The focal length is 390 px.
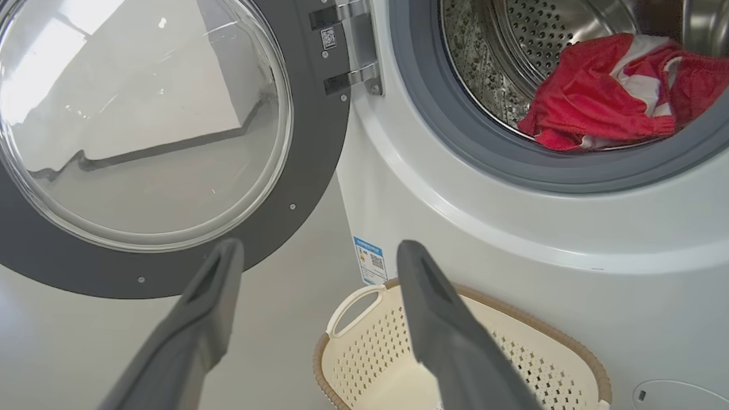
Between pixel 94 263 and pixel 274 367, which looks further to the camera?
pixel 274 367

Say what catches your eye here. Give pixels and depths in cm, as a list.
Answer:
- drum (539, 5): 59.8 cm

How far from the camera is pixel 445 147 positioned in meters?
0.455

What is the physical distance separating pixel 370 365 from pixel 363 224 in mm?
203

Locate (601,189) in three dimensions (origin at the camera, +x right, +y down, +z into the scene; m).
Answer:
(0.205, -0.014, 0.371)

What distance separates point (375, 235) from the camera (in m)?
0.614

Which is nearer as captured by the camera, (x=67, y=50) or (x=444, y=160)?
(x=67, y=50)

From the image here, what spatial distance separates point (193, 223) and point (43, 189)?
0.146 m

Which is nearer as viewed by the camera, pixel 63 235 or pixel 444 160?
pixel 63 235

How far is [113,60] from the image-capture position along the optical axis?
310mm

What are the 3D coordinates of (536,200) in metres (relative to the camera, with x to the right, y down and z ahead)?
(0.169, -0.005, 0.417)

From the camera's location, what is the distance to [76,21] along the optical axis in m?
0.285

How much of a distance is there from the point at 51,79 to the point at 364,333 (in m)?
0.448

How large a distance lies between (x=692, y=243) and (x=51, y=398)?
34.88 inches

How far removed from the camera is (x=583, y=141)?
41.5 cm

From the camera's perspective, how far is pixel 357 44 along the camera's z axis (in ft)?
1.404

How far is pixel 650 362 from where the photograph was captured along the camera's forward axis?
0.409 metres

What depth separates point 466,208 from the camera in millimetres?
481
